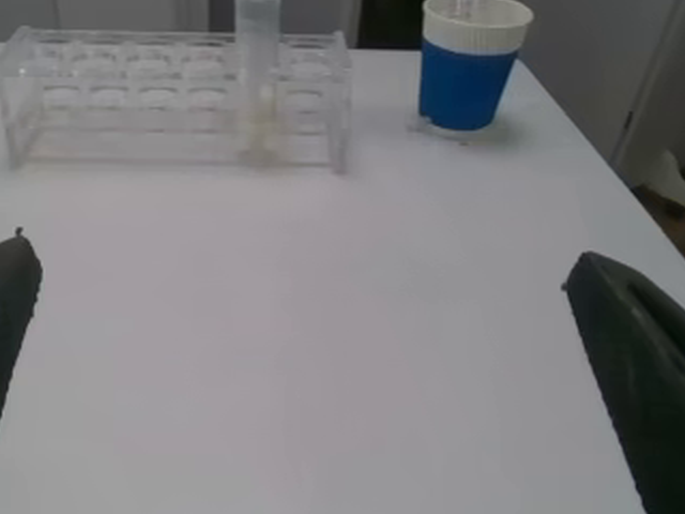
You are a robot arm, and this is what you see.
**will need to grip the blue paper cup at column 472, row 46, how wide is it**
6.6 cm

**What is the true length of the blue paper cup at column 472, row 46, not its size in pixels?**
9.4 cm

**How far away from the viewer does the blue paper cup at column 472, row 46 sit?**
48.8 cm

